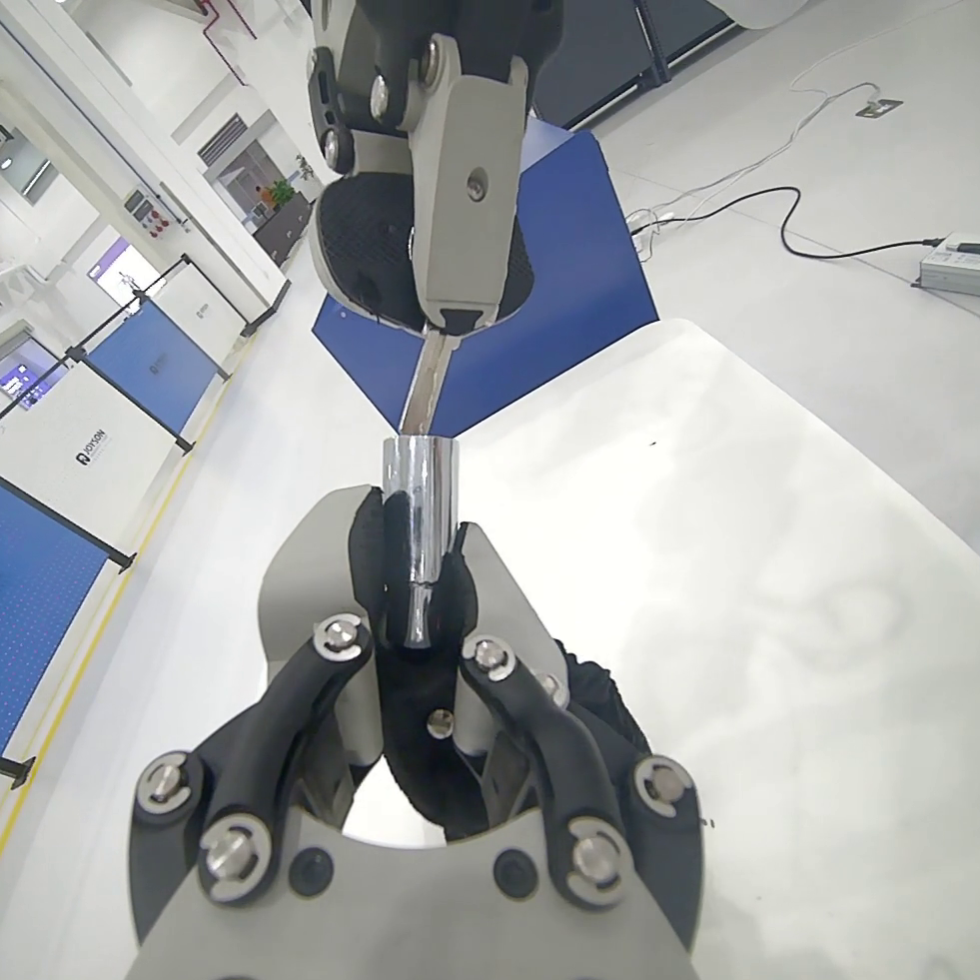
How broad is the shiny cylinder? Use metres. Digits only.
Answer:
0.016
So how long's the shiny cylinder? Use metres. Digits only.
Answer:
0.050
Could you estimate how far the shiny cylinder is from the camera? Use metres. Digits only.
Answer:
0.113
